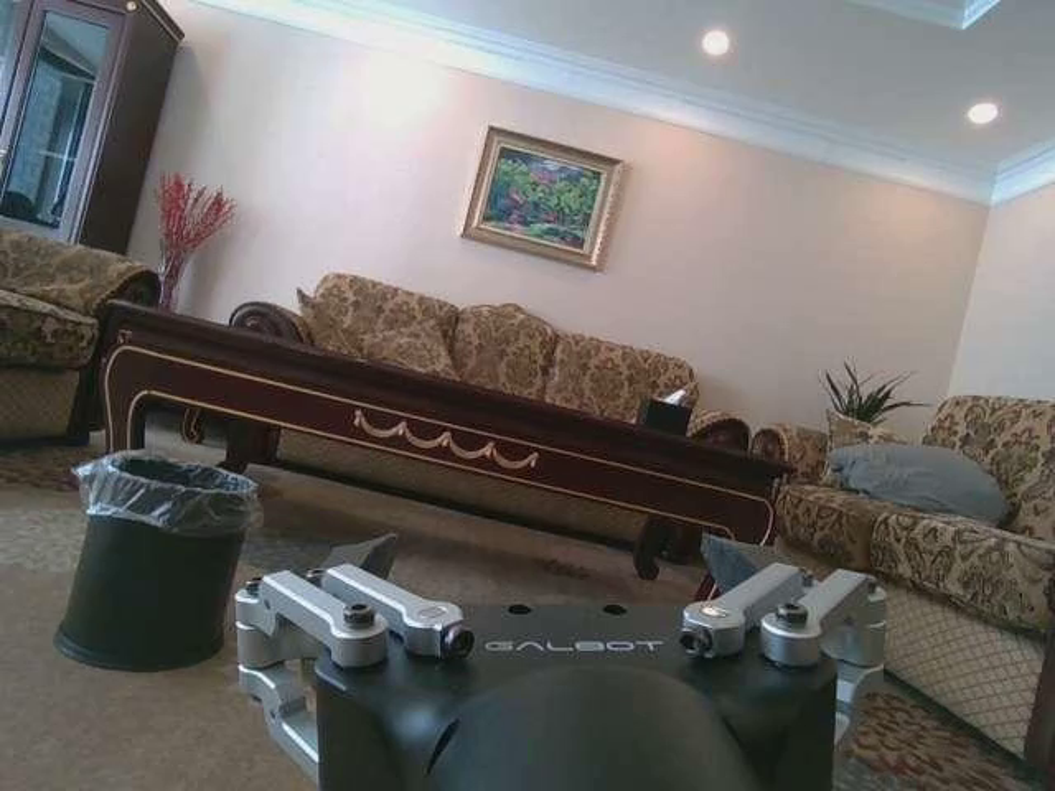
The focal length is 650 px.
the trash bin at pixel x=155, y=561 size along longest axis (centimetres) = 34
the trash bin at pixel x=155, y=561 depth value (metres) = 0.88
